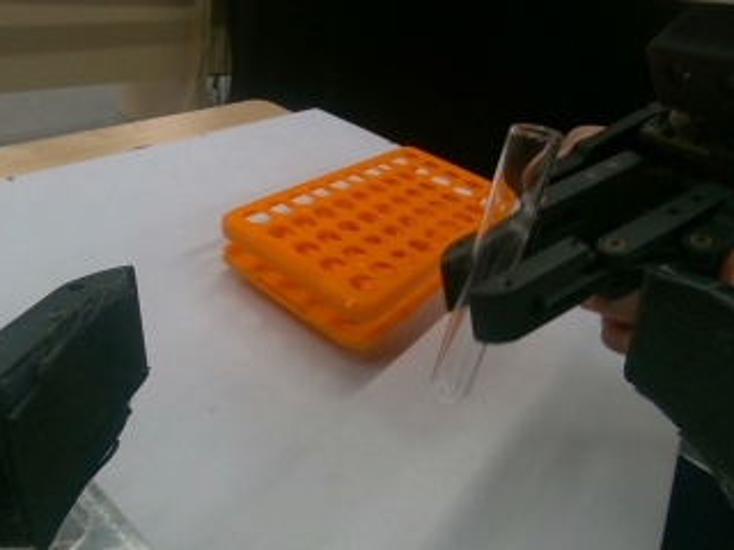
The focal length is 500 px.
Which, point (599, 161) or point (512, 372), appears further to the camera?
point (512, 372)

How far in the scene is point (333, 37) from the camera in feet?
4.486

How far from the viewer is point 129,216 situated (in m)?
0.378

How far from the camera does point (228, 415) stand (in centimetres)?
25.5

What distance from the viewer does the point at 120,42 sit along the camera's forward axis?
4.973ft

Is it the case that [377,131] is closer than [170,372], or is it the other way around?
[170,372]

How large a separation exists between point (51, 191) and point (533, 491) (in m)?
0.402

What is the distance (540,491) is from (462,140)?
105.7 cm

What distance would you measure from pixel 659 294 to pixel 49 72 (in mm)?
1755

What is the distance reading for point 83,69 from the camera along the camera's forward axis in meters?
1.476

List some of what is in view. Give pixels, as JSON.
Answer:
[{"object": "clear glass tube", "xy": [489, 257]}]

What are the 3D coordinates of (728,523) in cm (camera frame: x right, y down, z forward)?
(18.3, 12.7, 26.5)

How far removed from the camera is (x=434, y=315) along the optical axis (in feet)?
1.196

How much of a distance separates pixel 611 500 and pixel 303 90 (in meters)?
1.430

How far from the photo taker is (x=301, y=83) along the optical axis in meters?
1.476

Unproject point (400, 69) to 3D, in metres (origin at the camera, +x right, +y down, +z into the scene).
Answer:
(0.082, -0.519, 1.264)

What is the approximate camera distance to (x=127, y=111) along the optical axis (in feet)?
6.875

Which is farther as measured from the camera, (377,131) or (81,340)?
(377,131)
